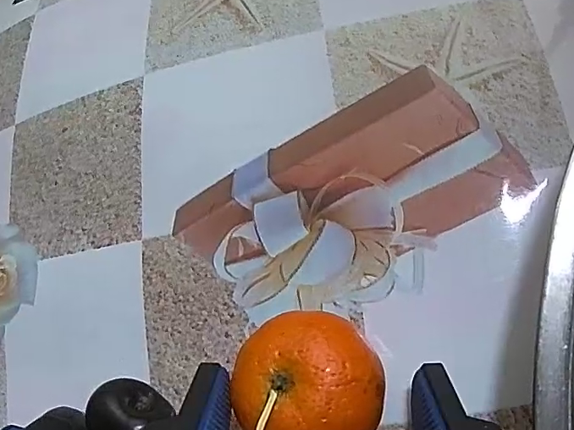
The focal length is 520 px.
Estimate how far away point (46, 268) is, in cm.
16.7
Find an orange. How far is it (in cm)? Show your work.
Position in the image: (325, 374)
Opposite edges: (230, 390), (383, 390)
Size in the image = 383 - 230 = 153 px
Physical size ~ 3.5 cm
Depth = focal length * physical size / size in the image = 520 * 3.5 / 153 = 11.9 cm
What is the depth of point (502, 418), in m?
0.121
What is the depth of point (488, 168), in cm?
13.7
